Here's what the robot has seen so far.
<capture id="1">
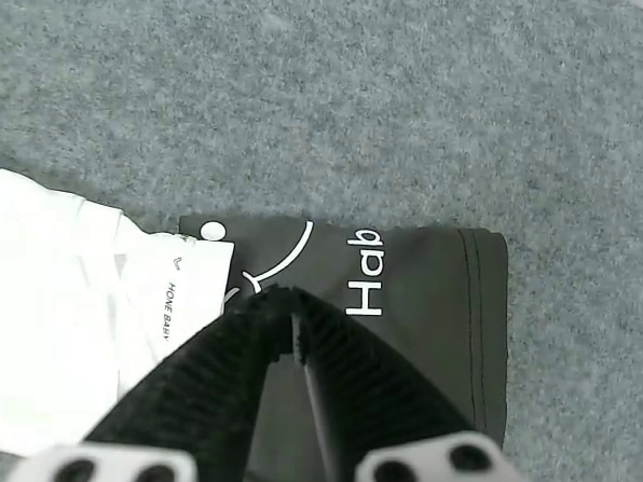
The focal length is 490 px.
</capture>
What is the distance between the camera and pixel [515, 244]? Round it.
Around 11 inches.
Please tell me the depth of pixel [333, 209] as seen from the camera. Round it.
Around 10 inches.
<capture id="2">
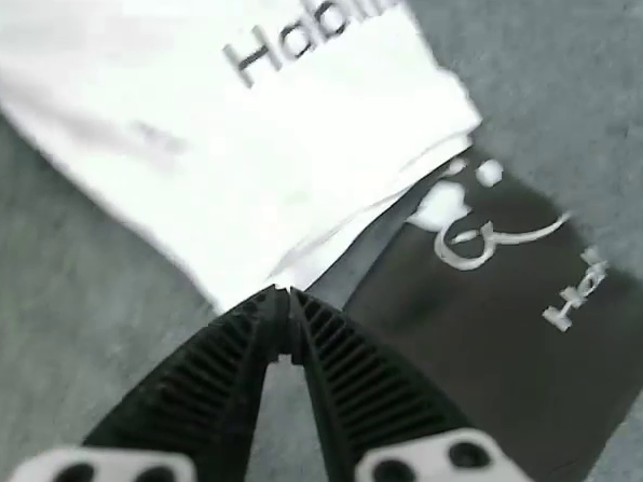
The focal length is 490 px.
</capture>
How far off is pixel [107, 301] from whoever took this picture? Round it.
Around 9 inches.
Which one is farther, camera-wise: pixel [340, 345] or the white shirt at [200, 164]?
The white shirt at [200, 164].
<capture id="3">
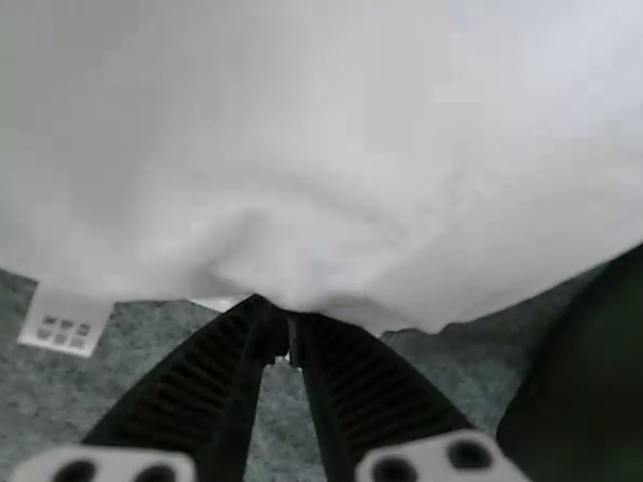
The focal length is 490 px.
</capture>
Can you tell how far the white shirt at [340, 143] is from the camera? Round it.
Around 4 inches.
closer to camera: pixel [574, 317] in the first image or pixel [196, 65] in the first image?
Pixel [196, 65] in the first image.
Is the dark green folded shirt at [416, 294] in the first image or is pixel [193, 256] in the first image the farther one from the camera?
The dark green folded shirt at [416, 294] in the first image.
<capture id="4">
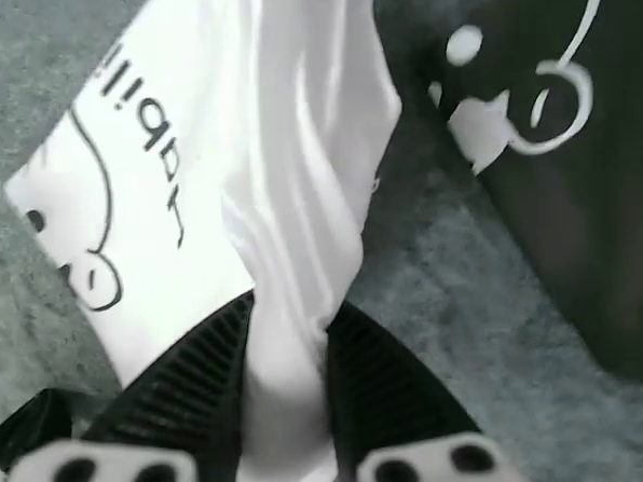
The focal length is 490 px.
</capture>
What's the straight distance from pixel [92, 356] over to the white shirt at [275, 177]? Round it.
Around 7 inches.
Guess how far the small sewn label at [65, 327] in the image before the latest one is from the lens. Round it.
Around 5 inches.
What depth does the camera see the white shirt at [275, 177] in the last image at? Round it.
Around 4 inches.
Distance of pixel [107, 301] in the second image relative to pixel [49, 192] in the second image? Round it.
Around 2 inches.
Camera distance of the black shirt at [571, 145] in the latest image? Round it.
Around 6 inches.
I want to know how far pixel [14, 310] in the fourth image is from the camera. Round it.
Around 9 inches.
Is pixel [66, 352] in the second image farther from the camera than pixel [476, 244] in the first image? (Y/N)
N.
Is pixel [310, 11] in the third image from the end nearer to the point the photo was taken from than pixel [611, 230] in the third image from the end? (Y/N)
Y.
